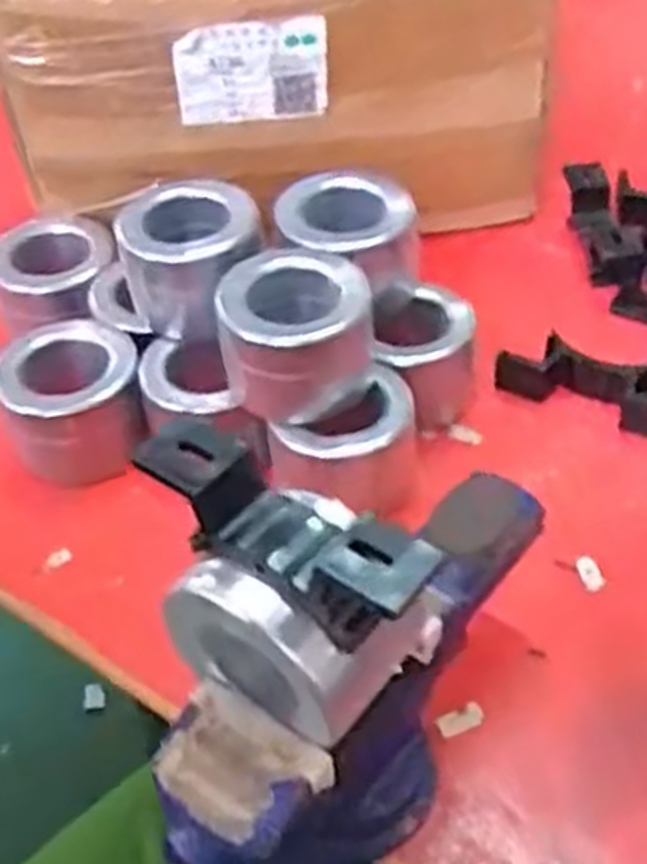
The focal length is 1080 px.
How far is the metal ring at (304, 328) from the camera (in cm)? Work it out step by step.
Edges: (294, 250), (294, 424)
Real span ~ 8.3 cm
Span in the image = 424 - 250 = 174 px
Distance from the camera = focal length * real span / span in the image = 1080 * 8.3 / 174 = 51.5 cm
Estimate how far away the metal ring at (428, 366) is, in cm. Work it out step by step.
Edges: (425, 284), (425, 433)
Real span ~ 8.1 cm
Span in the image = 433 - 284 = 149 px
Distance from the camera = focal length * real span / span in the image = 1080 * 8.1 / 149 = 58.7 cm
